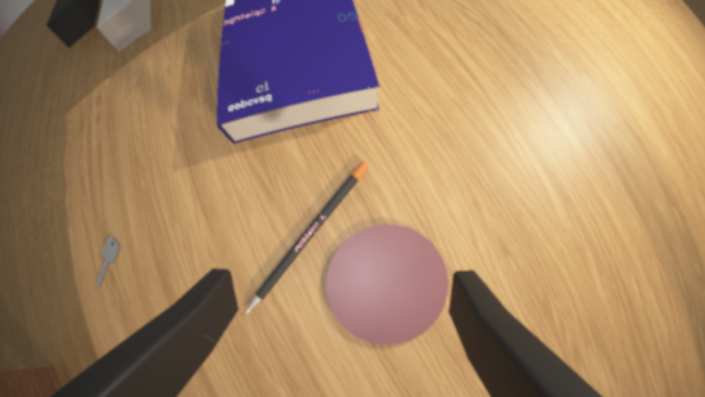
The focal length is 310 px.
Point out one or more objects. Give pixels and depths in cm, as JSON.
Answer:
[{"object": "pen", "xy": [308, 234], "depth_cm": 21.9}, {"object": "coaster", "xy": [387, 285], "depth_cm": 20.8}, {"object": "book", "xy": [292, 54], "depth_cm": 23.2}, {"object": "key", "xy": [109, 256], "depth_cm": 22.9}]

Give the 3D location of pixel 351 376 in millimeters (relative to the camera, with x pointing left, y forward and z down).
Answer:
(2, 196, 125)

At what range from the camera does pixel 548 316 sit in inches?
7.64

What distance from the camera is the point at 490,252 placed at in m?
0.212

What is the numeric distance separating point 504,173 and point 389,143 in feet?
0.315

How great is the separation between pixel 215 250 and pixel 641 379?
400mm

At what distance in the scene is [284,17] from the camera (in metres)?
0.247

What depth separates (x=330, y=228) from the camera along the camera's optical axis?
226mm

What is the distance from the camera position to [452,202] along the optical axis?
0.225 metres

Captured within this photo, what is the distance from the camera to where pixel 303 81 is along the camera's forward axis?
0.224 meters

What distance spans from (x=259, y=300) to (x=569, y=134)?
0.297 metres

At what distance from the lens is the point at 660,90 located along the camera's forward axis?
242 mm

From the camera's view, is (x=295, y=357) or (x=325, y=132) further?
(x=325, y=132)

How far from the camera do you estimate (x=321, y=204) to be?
0.231 m

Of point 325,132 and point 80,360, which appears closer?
point 325,132

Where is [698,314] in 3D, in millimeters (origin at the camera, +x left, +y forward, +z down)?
(-372, 167, 129)

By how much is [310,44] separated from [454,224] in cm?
18.3

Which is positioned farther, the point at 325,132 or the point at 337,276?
the point at 325,132
